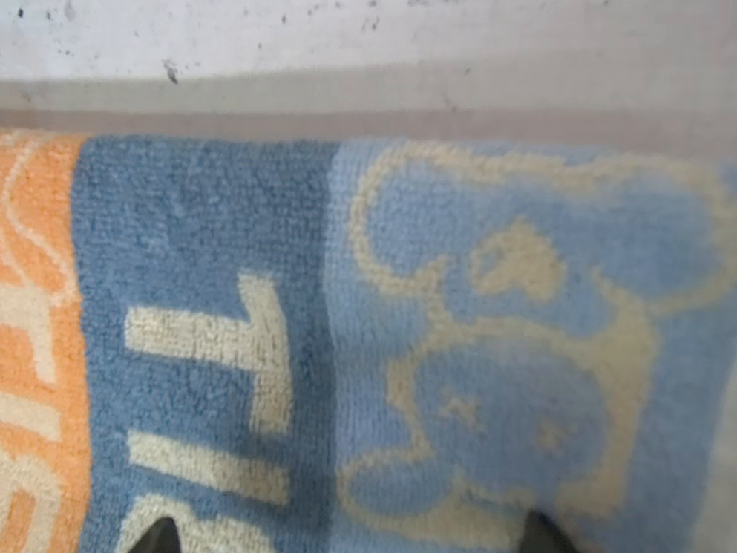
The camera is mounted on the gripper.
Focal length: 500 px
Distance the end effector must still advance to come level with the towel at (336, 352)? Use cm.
1.8 cm.
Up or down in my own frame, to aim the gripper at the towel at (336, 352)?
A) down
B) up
B
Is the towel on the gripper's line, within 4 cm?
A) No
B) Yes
B
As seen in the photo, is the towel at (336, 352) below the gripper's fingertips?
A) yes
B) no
B
